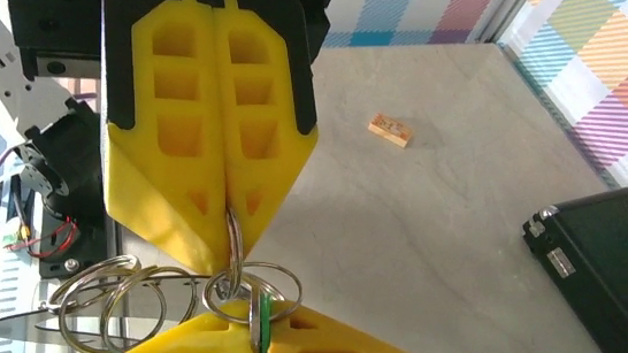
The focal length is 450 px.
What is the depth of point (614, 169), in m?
0.694
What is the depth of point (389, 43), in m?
0.894
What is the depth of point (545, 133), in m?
0.732
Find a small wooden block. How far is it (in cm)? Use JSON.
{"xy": [390, 129], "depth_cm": 67.1}
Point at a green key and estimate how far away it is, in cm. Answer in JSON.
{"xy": [262, 309], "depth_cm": 8.3}
